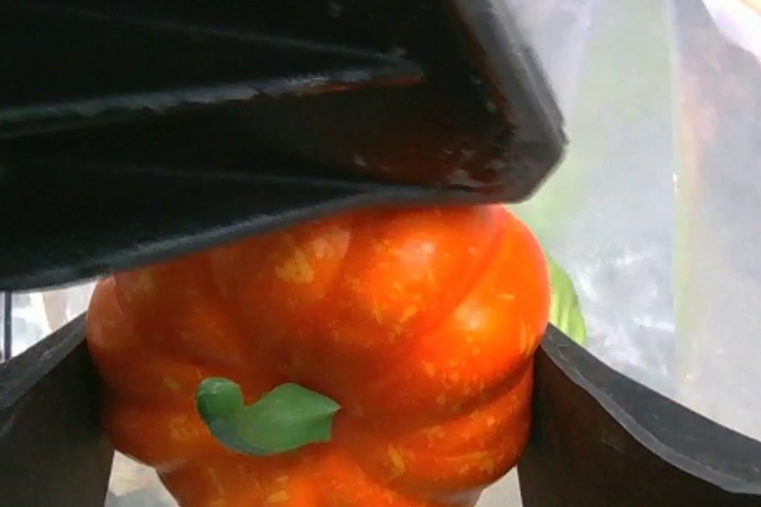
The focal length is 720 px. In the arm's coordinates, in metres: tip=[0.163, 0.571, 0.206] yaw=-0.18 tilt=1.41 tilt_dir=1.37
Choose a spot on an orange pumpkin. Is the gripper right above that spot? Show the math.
Orange pumpkin: at (312, 353)
Where the gripper would land: (294, 501)
Error right in the image ~ -0.003 m
Error up in the image ~ -0.023 m (as if seen from straight overhead; perspective puts the point's pixel above the landing spot)
Image right, in the arm's axes = (cos(yaw), sin(yaw)) = (cos(-0.18), sin(-0.18)) = (0.984, -0.179)
Image up, in the arm's axes = (-sin(yaw), cos(yaw)) = (0.179, 0.984)
Move = error right * image right + error up * image up = -0.003 * (0.984, -0.179) + (-0.023) * (0.179, 0.984) = (-0.007, -0.022) m
Target = tip + move = (0.163, 0.571) + (-0.007, -0.022) = (0.156, 0.549) m
Distance to move = sqrt((-0.007)**2 + (-0.022)**2) = 0.023 m
Lined up (within 0.02 m)? 0.023 >= 0.02, so no
